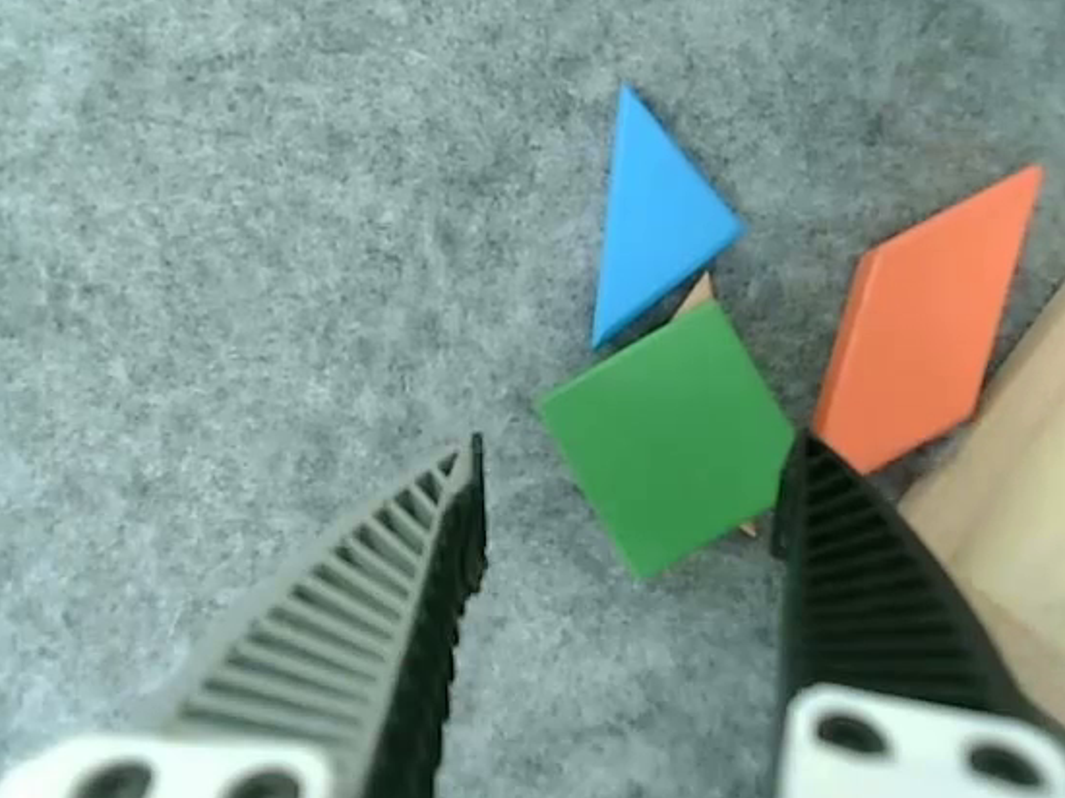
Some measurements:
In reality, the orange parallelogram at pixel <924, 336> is 0.9 inches wide.
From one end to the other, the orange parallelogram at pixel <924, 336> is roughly 1.7 inches.
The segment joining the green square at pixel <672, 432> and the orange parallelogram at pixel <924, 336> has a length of 1.8 inches.
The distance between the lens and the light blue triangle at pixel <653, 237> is 5.5 inches.
